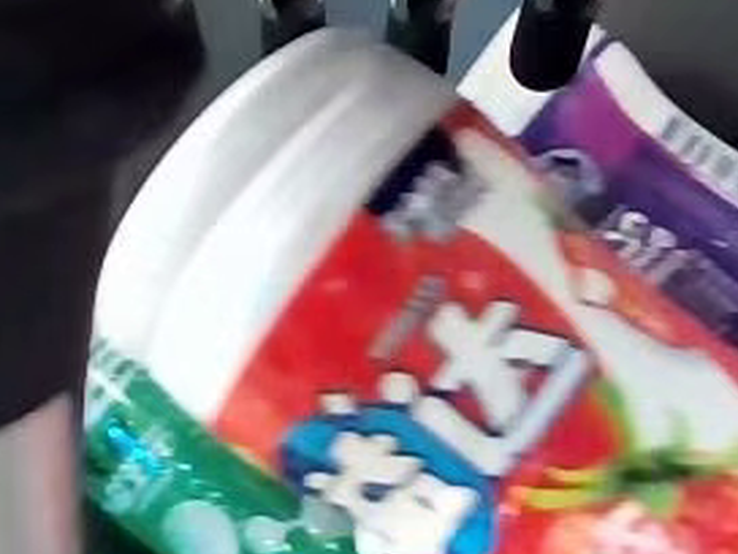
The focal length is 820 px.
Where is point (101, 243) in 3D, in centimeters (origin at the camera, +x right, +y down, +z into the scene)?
(-2.2, -0.3, 6.6)

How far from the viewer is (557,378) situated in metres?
0.101

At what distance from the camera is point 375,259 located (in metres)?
0.100

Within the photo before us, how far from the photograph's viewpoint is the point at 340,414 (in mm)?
102

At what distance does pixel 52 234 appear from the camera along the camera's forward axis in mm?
60

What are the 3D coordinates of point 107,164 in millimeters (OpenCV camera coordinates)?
(-20, -9, 60)

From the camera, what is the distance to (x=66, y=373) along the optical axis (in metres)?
0.070

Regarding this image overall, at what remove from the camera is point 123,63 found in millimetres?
57

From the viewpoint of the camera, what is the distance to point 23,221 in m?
0.058

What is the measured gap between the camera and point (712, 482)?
0.101 metres

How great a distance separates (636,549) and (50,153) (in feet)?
0.267

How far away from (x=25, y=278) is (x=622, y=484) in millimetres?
73

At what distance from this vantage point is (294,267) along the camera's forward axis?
9.9 centimetres

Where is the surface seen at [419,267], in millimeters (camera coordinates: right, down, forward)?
(6, -1, 101)
